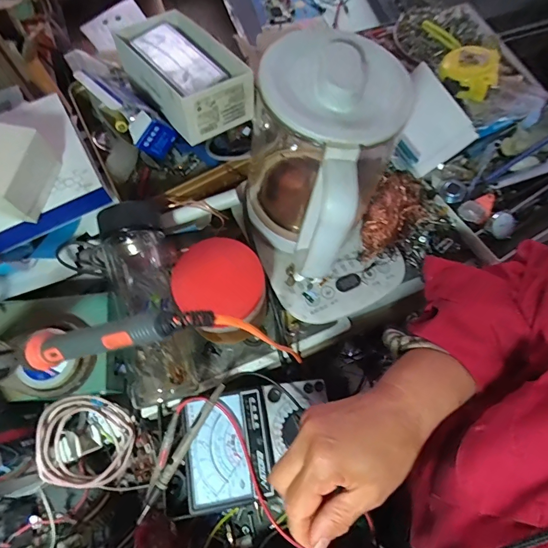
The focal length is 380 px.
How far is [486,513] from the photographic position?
26.0cm

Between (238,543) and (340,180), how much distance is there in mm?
388

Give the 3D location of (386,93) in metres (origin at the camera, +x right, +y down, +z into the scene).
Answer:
(0.097, -0.155, 0.327)

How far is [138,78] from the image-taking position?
49.9 centimetres

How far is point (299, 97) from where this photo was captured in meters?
0.317

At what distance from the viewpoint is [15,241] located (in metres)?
0.453

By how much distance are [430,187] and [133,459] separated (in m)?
0.499

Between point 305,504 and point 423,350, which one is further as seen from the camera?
point 423,350

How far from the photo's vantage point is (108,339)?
242 millimetres

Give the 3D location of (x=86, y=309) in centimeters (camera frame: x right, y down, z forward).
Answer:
(-19.9, 3.8, 40.7)

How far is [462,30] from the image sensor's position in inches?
22.16

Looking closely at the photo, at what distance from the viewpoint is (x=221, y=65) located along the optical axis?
0.495m

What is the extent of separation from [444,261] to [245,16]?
1291mm

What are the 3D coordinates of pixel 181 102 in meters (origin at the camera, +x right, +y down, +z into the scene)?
(-0.105, -0.194, 0.434)

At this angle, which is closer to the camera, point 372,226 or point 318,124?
point 318,124

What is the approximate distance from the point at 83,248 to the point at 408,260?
1.372ft

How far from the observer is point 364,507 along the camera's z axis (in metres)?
0.271

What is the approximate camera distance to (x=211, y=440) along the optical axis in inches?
15.84

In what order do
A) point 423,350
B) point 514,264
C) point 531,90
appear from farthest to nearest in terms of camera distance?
1. point 531,90
2. point 514,264
3. point 423,350

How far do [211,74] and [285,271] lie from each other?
0.257 meters

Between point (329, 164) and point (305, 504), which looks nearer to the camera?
point (305, 504)

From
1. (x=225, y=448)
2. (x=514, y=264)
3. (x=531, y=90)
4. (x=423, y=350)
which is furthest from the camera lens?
(x=531, y=90)

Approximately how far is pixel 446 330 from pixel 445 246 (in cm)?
21.5
